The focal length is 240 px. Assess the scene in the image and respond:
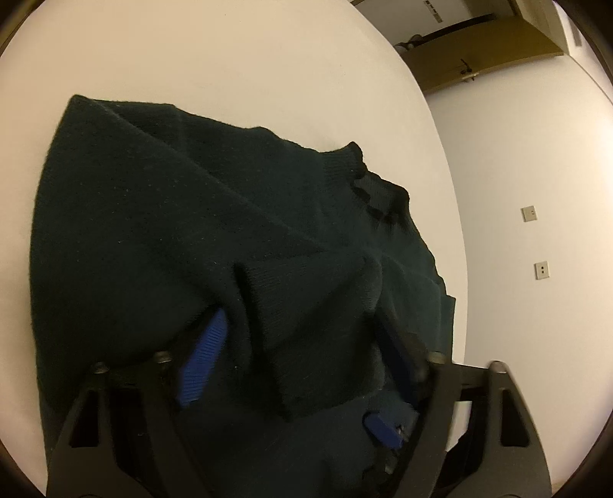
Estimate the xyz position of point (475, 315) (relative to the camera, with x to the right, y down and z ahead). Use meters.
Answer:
(0.969, 0.384, 1.028)

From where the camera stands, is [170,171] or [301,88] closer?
[170,171]

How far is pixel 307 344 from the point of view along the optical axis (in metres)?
0.107

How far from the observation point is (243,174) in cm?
11.4

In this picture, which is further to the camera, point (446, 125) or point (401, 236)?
point (446, 125)

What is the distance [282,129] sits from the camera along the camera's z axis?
0.144m

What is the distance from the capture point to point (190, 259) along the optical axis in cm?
8.5

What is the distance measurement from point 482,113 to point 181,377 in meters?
2.042

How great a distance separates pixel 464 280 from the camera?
47.6 centimetres

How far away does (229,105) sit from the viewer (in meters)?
0.118

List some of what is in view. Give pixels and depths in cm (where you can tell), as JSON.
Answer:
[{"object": "wooden door", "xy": [487, 58]}, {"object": "dark green knitted sweater", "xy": [160, 230], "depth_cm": 7.8}, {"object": "white bed", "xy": [249, 69], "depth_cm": 13.2}, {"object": "ribbed cuff", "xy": [267, 337], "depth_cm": 10.3}]

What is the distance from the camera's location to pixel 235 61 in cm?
12.5

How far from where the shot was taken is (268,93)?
0.141m

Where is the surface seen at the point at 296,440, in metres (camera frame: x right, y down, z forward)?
(-0.003, 0.114, 0.105)

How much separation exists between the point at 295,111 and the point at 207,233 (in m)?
0.121

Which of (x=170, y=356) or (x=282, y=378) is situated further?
(x=282, y=378)

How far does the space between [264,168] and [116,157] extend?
7.8cm

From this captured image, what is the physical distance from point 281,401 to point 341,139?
0.201 metres
